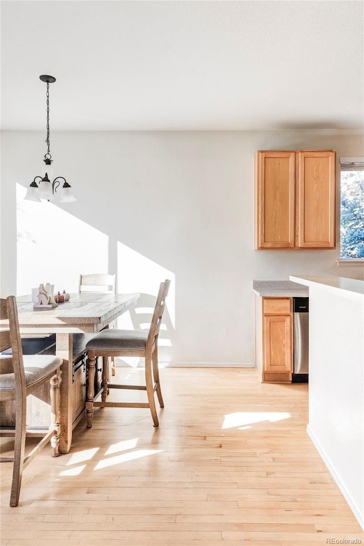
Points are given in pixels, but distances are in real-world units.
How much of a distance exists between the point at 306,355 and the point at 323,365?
1487mm

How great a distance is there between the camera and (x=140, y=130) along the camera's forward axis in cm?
404

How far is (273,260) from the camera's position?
407 centimetres

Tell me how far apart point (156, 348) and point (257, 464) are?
3.73 ft

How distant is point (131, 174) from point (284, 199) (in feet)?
5.54

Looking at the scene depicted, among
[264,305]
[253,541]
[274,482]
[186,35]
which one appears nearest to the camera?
[253,541]

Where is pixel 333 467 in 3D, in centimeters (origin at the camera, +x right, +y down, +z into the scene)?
(81, 104, 195)

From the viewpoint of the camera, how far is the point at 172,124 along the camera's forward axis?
12.6 ft

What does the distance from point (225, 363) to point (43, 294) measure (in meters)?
2.30

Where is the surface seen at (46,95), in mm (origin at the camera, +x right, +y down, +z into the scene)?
(-1187, -1553, 3176)

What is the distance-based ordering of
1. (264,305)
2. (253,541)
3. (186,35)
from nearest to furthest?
(253,541) < (186,35) < (264,305)

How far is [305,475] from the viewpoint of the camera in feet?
6.42

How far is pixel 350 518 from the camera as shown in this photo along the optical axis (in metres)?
1.63

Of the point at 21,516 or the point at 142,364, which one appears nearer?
the point at 21,516

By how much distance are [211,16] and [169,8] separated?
25cm

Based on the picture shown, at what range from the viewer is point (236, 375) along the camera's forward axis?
3.76m

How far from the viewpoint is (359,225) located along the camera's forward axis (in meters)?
4.09

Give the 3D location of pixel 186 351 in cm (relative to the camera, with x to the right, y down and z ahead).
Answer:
(5, 89, 409)

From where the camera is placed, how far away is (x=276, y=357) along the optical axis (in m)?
3.54

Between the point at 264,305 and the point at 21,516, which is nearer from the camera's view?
the point at 21,516

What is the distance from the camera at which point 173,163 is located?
4059mm

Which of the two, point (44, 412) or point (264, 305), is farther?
point (264, 305)

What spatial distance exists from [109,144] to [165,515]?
3576mm
